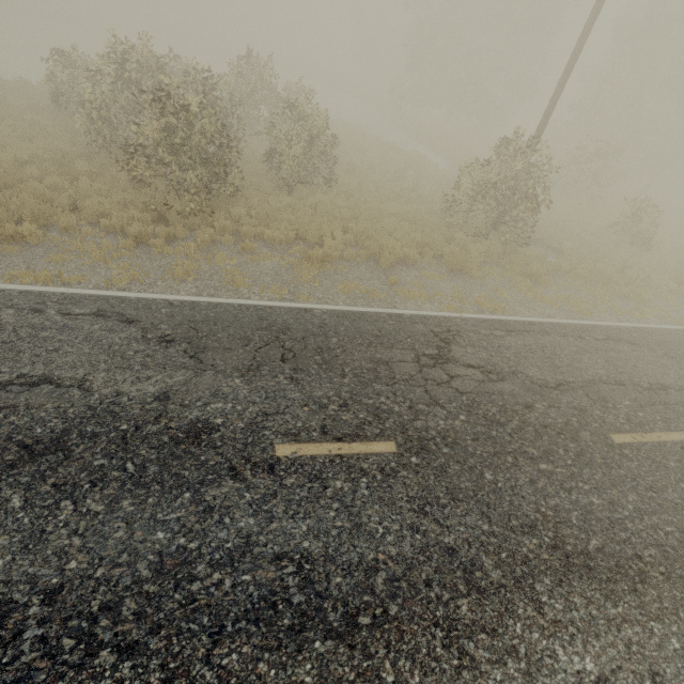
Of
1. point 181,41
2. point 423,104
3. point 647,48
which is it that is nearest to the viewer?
point 647,48

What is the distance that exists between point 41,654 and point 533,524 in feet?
17.8

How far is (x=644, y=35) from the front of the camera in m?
20.1

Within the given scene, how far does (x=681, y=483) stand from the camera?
5574mm

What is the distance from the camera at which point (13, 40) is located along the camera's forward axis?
3334 cm

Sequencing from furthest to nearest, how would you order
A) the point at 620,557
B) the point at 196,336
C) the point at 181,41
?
the point at 181,41 > the point at 196,336 > the point at 620,557

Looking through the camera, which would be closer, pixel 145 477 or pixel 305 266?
pixel 145 477

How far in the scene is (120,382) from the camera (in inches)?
201

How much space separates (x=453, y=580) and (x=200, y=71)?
1596cm

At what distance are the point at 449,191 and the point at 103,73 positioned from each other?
14.0 m

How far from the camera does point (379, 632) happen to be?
11.4 ft

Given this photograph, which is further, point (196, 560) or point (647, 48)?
point (647, 48)

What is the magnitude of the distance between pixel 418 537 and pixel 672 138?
34.5m

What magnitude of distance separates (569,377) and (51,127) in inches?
781

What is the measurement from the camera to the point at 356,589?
3.70 m

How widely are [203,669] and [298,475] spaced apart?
6.51 ft

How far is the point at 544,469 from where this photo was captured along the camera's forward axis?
5289 mm

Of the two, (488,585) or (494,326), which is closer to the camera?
(488,585)

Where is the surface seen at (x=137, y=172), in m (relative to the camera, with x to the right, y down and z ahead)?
(-5.51, -4.56, 9.21)

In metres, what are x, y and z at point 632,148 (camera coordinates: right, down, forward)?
(20.39, -13.63, 24.03)

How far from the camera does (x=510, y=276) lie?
433 inches

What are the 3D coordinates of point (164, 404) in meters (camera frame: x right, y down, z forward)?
(-2.58, 0.90, 4.95)
